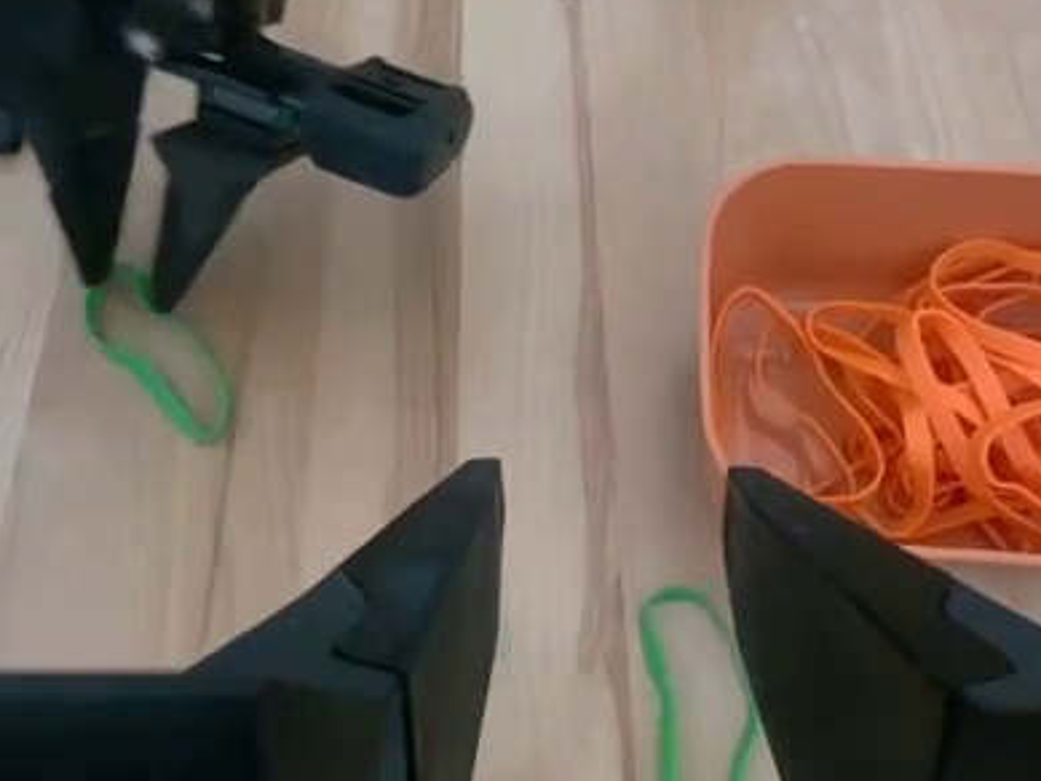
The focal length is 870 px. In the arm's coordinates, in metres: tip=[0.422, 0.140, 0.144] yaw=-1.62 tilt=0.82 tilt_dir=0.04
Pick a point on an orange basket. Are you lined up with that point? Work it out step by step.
Orange basket: pixel (1031, 370)
Going straight down, the gripper lands at: (625, 650)
Gap right in the picture ≈ 0.110 m
Gap up in the picture ≈ 0.065 m
Picture right, in the arm's axes = (cos(yaw), sin(yaw)) = (cos(-1.62), sin(-1.62)) = (-0.049, -0.999)
Picture up, in the arm's axes = (-sin(yaw), cos(yaw)) = (0.999, -0.049)
Move = gap right × picture right + gap up × picture up = 0.110 × (-0.049, -0.999) + 0.065 × (0.999, -0.049) = (0.060, -0.113) m
Goal = tip + move = (0.422, 0.140) + (0.060, -0.113) = (0.482, 0.027) m
Distance to move = √(0.060² + (-0.113)²) = 0.128 m
Lined up (within 0.02 m)? 0.128 ≥ 0.02, so no
